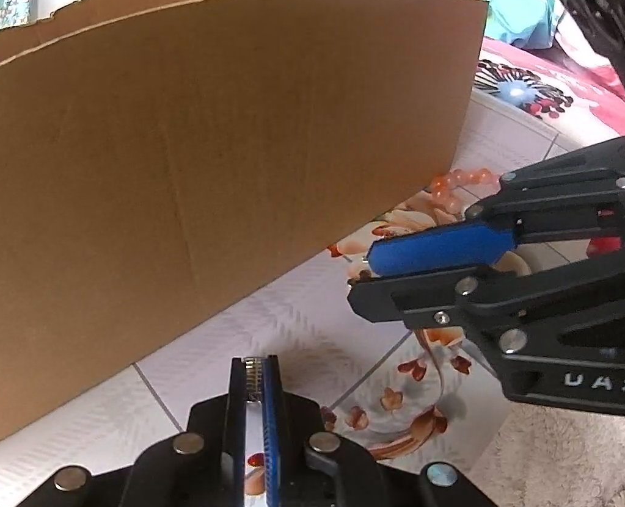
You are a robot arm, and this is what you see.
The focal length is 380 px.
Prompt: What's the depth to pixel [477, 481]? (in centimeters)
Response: 10.1 centimeters

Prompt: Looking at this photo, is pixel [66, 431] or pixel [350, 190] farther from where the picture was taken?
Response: Pixel [350, 190]

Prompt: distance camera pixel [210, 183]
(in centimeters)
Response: 9.8 centimeters

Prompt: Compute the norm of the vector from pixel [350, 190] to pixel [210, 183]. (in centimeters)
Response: 7.1 centimeters

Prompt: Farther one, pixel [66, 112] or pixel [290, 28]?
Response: Pixel [290, 28]

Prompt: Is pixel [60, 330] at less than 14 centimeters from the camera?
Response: Yes

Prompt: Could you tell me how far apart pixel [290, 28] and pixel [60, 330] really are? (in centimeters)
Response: 10.4 centimeters

